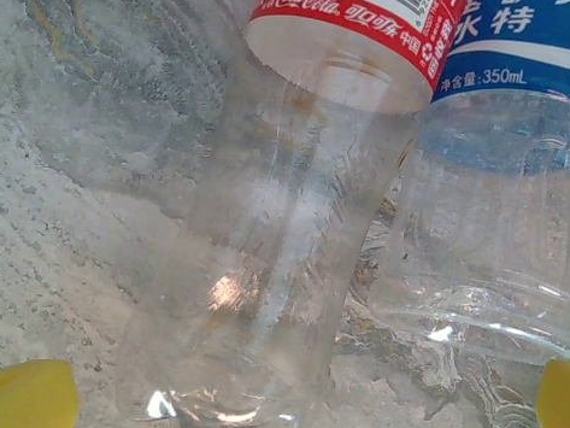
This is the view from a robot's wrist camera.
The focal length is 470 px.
[request] I want the one farther from the camera, the Coca-Cola bottle seen at <304, 159> or the blue-labelled bottle seen at <516, 197>.
[reply] The Coca-Cola bottle is further away.
[request] Who's farther from the camera here, point <485, 22> or point <352, 324>?
[reply] My answer is point <352, 324>.
[request] Along the viewing direction, how far away is the red-labelled bottle seen at <281, 256>?
[reply] The camera is 18.0 centimetres from the red-labelled bottle seen at <281, 256>.
[request] how far the red-labelled bottle seen at <281, 256> from point <485, 22>
[reply] Close to 10.6 centimetres.
[request] Estimate the camera's range to point <536, 305>.
[reply] 12.3 centimetres from the camera.
[request] Give the depth of point <289, 123> relative to the camera.
[reply] 17.9 centimetres, roughly.
[request] What depth would a depth sensor at the camera report for point <216, 51>?
[reply] 17.1 centimetres, roughly.
[request] Estimate the depth separation of point <280, 408> relative to point <372, 30>.
[reply] 6.2 centimetres.
